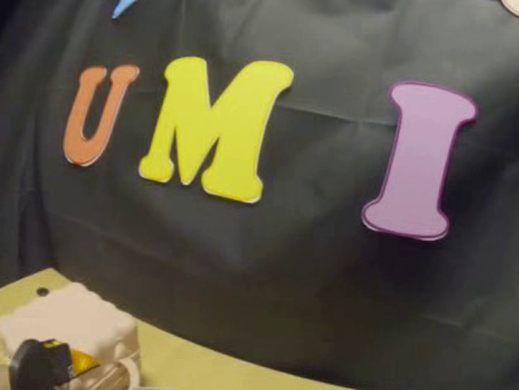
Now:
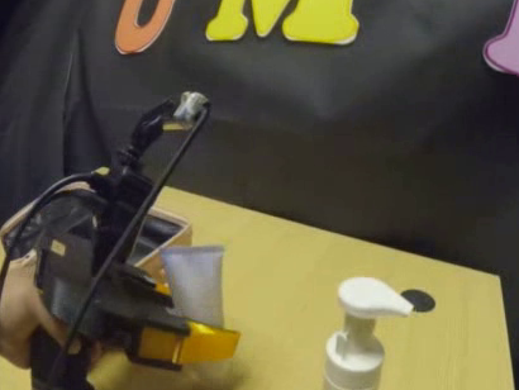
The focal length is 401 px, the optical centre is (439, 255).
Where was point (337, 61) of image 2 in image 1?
[246, 218]
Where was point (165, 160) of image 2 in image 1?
[106, 279]
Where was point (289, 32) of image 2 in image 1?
[206, 185]
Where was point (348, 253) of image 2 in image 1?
[263, 382]
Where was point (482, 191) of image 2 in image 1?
[370, 328]
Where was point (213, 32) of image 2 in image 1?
[145, 169]
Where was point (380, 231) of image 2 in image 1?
[288, 362]
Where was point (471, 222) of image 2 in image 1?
[363, 353]
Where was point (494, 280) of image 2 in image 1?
out of view
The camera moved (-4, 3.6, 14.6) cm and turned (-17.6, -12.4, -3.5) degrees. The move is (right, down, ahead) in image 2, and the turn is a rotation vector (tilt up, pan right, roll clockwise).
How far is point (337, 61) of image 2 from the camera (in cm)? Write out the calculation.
Match in image 1: (246, 218)
Lens distortion: too large to triangulate
Depth by eye ≈ 58.1 cm
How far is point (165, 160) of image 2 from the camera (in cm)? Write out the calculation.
Match in image 1: (106, 279)
Lens distortion: too large to triangulate
Depth by eye ≈ 74.3 cm
